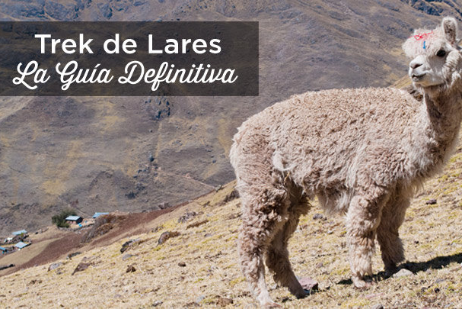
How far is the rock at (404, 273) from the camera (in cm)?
878.1
